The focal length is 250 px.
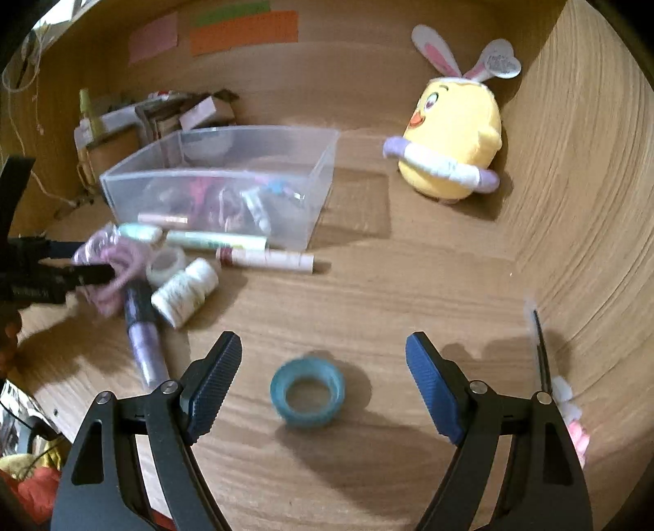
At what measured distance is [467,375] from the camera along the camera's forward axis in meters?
0.143

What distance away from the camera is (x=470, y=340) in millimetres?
163

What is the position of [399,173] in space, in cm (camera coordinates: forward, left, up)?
(37.5, -12.4, 15.8)

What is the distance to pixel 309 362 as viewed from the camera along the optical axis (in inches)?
5.30

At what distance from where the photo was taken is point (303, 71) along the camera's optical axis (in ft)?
1.050

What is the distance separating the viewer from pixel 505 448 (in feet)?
0.329

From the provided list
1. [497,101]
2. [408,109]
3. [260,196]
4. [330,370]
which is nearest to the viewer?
[330,370]

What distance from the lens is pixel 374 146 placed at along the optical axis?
1.301 ft

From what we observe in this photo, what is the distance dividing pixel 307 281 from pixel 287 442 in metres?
0.122

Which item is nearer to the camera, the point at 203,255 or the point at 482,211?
the point at 203,255

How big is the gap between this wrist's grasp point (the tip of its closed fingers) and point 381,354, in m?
0.050

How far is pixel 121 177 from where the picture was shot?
7.50 inches

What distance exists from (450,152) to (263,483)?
331mm

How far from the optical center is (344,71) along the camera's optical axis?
1.024 feet

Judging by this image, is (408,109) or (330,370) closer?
(330,370)

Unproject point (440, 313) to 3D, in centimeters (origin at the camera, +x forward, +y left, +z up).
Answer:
(18.2, -9.3, -3.3)

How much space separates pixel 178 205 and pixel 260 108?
277 millimetres

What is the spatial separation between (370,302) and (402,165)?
204mm

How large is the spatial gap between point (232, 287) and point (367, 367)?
11.9cm

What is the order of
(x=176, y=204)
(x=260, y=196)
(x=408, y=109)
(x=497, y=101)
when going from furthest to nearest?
(x=408, y=109)
(x=497, y=101)
(x=176, y=204)
(x=260, y=196)

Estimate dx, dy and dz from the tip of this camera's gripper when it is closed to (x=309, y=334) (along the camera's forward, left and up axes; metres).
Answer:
(0.037, 0.010, -0.007)

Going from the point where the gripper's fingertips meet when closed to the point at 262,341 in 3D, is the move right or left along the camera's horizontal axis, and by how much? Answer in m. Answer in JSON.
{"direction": "left", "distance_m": 0.041}

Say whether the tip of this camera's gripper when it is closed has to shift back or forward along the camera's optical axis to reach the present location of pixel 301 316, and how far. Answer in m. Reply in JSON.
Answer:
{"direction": "forward", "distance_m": 0.048}

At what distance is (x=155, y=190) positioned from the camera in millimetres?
202

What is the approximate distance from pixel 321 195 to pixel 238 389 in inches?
7.45

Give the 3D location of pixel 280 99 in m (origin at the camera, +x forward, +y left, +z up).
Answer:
(0.359, 0.073, 0.295)

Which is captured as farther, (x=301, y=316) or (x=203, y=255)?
(x=203, y=255)
